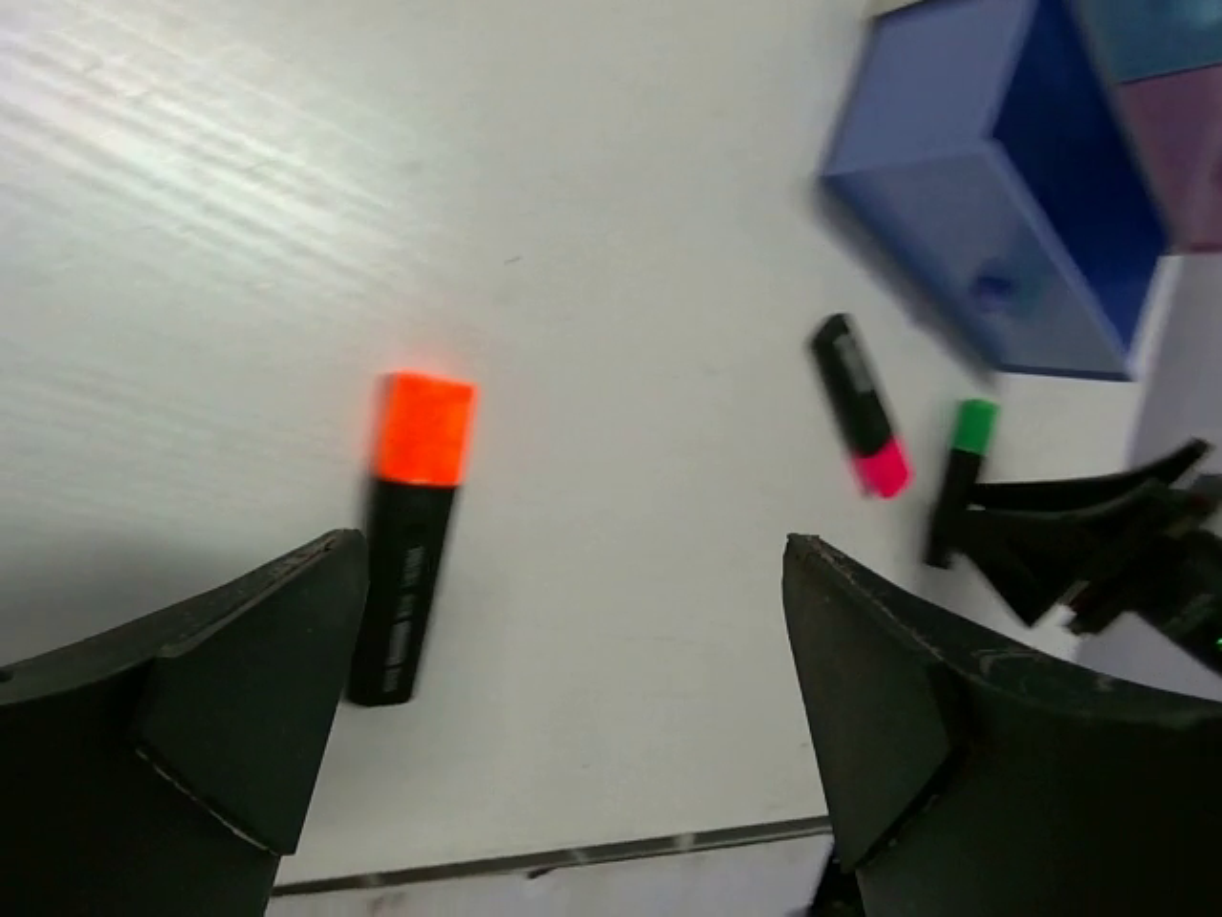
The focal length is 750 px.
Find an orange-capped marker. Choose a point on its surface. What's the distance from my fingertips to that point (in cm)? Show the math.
Where the fingertips would meet: at (569, 550), depth: about 14.9 cm
Orange-capped marker: at (405, 537), depth: about 22.7 cm
Forward = object depth - fingertip depth = 22.7 - 14.9 = 7.8 cm
Right of the fingertips: about -5.2 cm
Down from the fingertips: about 0.5 cm
Distance = sqrt(forward^2 + right^2 + down^2) = sqrt(7.8^2 + (-5.2)^2 + 0.5^2) = 9.4 cm
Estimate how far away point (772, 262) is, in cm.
32.8
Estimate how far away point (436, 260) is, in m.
0.23
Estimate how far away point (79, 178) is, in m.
0.17
